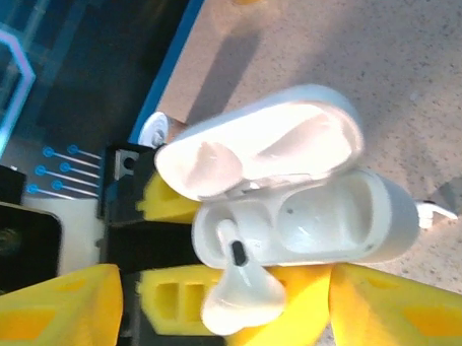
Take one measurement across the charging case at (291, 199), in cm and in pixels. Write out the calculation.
Physical span ≈ 3.9 cm
Endpoints: (253, 104), (317, 263)
Span in pixels = √((317 - 253)² + (263 - 104)²) = 171 px
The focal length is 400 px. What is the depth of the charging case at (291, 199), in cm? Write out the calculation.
Distance from the camera = focal length × physical span / span in pixels = 400 × 3.9 / 171 = 9.1 cm
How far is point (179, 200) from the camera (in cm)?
12.9
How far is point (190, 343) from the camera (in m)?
0.11
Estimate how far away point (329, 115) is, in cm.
8.1
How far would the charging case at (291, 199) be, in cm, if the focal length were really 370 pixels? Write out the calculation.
Distance from the camera = focal length × physical span / span in pixels = 370 × 3.9 / 171 = 8.4 cm
